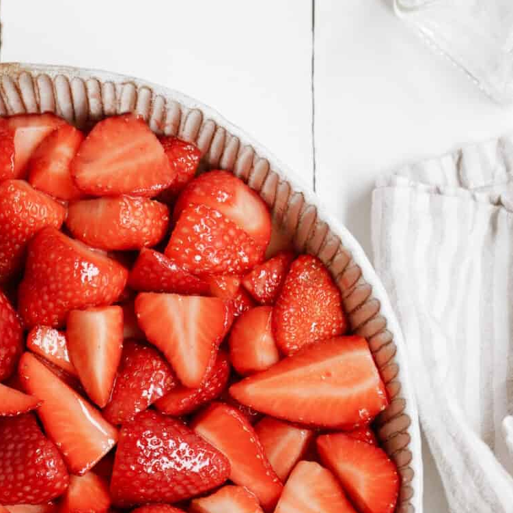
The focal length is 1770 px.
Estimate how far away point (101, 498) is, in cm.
58.8
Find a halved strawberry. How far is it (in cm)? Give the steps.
Position in the image: (319, 385)
Edges: (237, 396), (382, 378)
Span in pixels = sqrt((382 - 237)**2 + (396 - 378)**2) = 146 px
Actual span ~ 4.8 cm
Distance from the camera = focal length * actual span / span in pixels = 1770 * 4.8 / 146 = 58.2 cm
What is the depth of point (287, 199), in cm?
59.3
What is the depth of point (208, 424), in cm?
59.0
